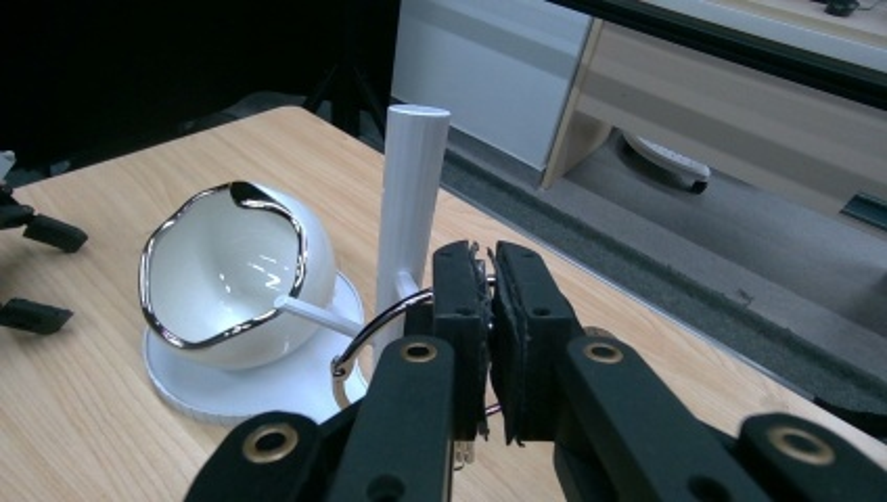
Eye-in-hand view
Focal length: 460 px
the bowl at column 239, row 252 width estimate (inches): 5.0
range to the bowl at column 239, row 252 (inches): 14.4
